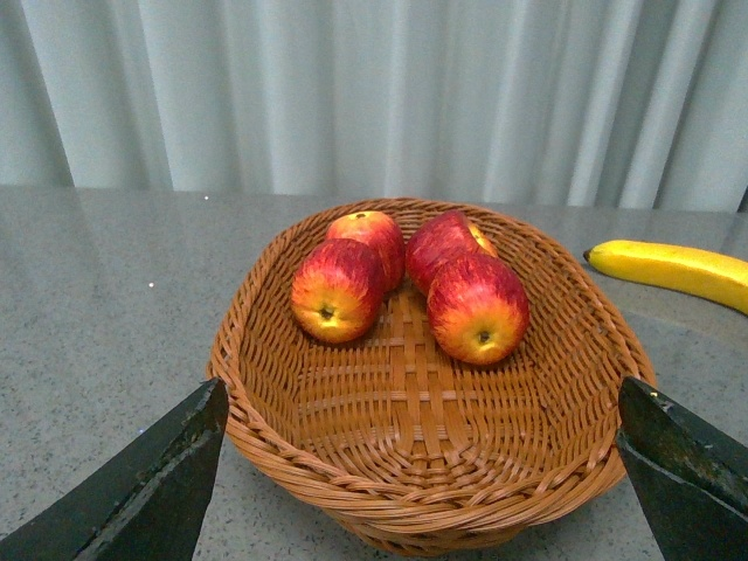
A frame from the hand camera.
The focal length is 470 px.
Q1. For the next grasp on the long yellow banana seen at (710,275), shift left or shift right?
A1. right

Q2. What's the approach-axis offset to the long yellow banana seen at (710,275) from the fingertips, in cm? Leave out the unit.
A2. 28

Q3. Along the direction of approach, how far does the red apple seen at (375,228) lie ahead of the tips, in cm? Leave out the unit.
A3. 26

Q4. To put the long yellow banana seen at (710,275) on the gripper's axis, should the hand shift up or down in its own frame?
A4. down

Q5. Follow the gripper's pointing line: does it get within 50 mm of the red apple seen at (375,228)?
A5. No

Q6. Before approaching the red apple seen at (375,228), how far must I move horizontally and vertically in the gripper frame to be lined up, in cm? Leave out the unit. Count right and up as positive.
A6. -1, -7

